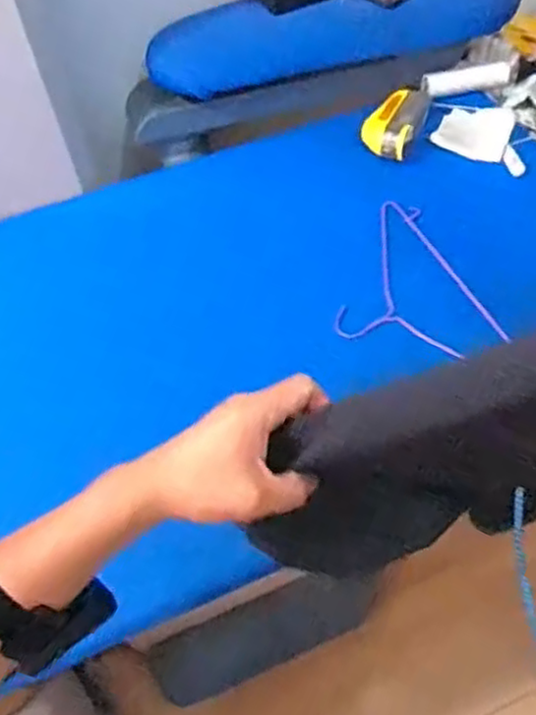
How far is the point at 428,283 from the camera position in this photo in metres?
1.14

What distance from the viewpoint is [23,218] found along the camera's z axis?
4.130 feet

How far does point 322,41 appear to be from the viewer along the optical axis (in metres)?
1.21

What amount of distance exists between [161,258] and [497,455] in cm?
78.7

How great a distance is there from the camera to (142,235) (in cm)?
132.7

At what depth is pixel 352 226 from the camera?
133.8cm

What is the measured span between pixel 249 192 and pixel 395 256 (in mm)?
348

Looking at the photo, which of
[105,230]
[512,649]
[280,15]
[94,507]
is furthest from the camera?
[512,649]

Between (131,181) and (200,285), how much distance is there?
0.815ft

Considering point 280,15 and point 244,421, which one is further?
point 280,15

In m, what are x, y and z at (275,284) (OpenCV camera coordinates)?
(0.016, -0.148, 1.413)

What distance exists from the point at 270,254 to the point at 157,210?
237 mm

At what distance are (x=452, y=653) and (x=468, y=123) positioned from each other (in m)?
1.08

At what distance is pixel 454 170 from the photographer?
122.6 centimetres

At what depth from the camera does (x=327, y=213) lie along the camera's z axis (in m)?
1.34

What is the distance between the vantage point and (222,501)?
1.462 ft

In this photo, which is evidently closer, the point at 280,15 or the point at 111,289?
the point at 280,15

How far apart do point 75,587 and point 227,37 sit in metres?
1.01

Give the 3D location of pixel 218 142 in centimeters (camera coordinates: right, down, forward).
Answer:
(-9.1, -40.0, 128.0)

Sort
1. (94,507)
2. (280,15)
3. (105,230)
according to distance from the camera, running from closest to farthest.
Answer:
(94,507) < (280,15) < (105,230)

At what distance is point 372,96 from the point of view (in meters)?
1.30

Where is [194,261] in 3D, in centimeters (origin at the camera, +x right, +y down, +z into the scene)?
(-14.7, -19.3, 138.9)
